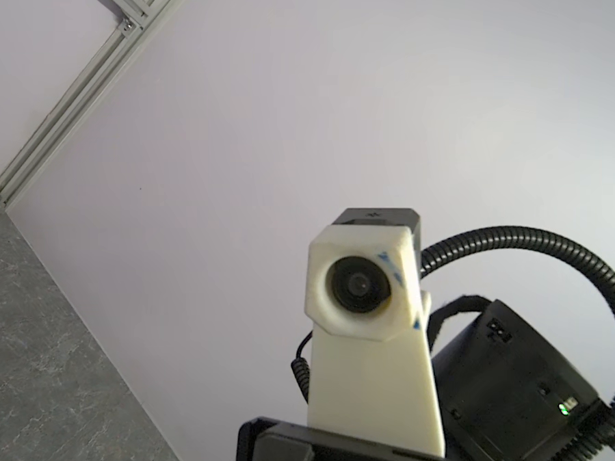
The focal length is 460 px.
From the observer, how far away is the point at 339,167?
28.33 inches

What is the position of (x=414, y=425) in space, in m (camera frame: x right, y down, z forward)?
(0.035, 0.061, 0.160)

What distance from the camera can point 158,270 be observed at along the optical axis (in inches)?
28.81

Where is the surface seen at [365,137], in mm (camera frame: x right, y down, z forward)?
(82, -130, 718)

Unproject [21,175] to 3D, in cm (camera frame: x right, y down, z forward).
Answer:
(-51.1, -9.2, 75.7)

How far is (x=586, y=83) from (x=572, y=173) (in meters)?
0.113

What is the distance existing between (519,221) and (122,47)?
2.170 ft

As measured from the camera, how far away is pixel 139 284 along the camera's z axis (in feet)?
2.402

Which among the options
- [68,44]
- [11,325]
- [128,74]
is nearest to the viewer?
[11,325]

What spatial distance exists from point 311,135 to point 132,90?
316mm

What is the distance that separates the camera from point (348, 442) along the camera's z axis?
157mm

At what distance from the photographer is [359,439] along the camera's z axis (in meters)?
0.164

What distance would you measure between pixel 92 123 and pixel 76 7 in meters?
0.178

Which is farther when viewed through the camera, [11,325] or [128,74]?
[128,74]

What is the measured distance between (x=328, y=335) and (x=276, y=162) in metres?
0.582

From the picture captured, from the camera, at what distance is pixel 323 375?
0.166 m

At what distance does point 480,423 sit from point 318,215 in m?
0.512

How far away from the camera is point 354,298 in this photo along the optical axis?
0.159m

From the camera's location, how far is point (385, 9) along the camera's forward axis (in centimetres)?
72.0

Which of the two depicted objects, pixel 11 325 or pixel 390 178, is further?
pixel 390 178

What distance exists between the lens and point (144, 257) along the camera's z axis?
73.5cm

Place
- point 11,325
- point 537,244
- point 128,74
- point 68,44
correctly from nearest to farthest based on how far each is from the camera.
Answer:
point 537,244 < point 11,325 < point 68,44 < point 128,74

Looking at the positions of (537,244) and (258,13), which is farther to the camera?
(258,13)
